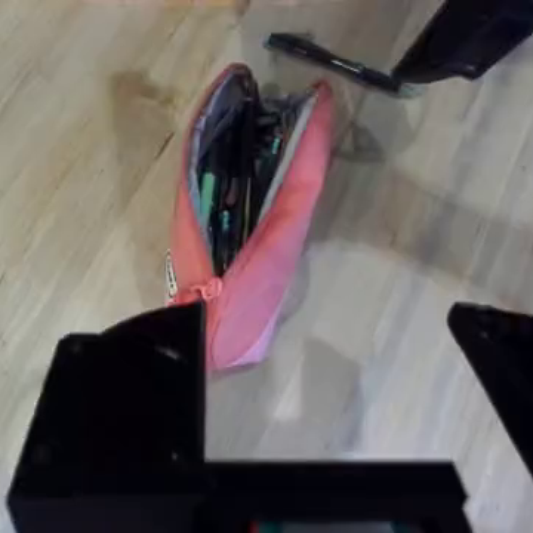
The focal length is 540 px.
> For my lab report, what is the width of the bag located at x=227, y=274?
around 3.7 in
